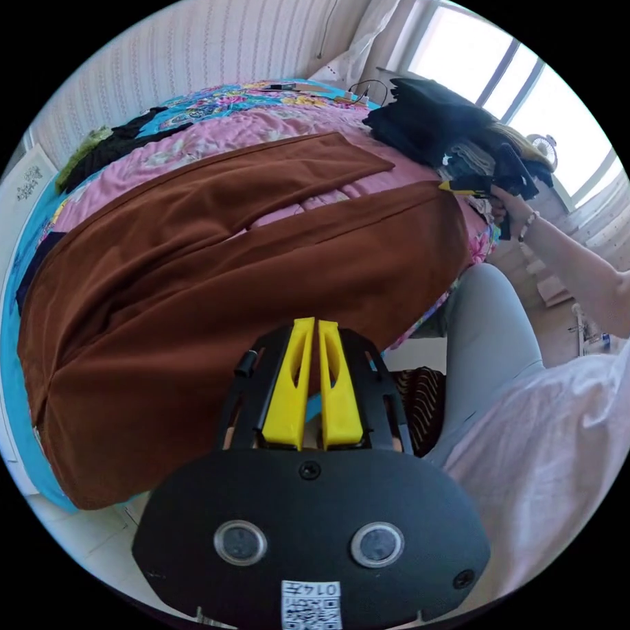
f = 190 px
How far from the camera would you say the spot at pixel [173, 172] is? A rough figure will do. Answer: Roughly 28 cm from the viewpoint.
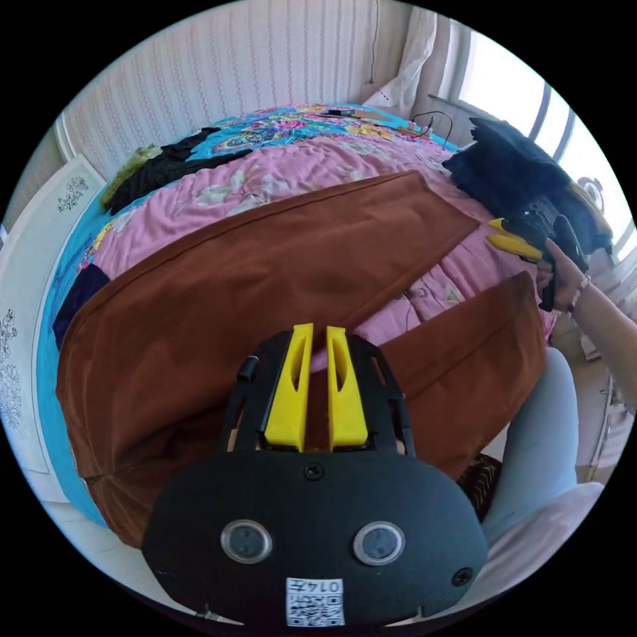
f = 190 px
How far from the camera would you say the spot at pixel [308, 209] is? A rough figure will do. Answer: Roughly 29 cm from the viewpoint.
